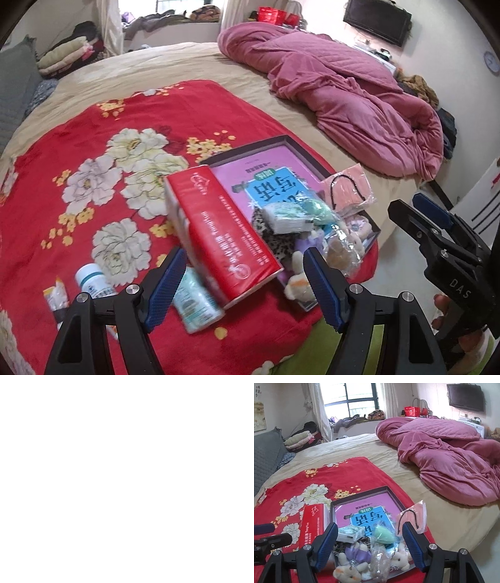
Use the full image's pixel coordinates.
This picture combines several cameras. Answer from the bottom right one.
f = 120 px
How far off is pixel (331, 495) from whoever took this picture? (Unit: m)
0.484
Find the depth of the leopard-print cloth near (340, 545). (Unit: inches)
8.9
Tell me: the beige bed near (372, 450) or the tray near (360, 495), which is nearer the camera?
tray
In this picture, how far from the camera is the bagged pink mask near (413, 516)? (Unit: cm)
27.0
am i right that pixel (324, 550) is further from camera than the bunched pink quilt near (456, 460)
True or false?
False.
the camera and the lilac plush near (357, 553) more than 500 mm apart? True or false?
False.
